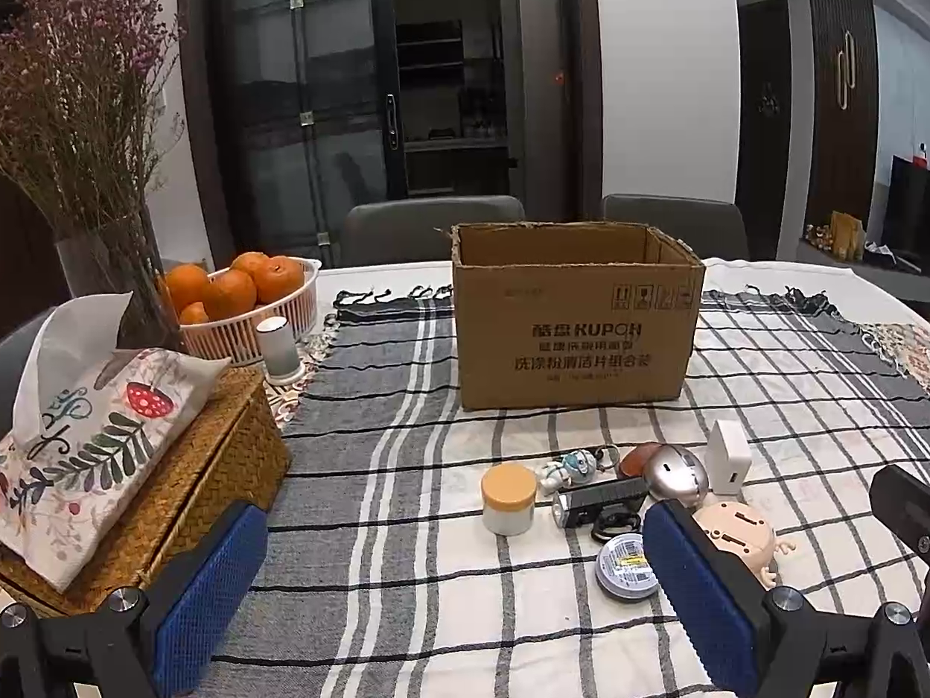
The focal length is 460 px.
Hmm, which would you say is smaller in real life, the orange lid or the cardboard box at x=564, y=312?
the orange lid

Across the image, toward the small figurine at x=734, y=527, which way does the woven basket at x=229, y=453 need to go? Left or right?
right

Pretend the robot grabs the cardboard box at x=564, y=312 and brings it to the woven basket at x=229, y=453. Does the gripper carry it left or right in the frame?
left

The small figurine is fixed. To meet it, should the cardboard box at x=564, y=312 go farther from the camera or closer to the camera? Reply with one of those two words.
closer

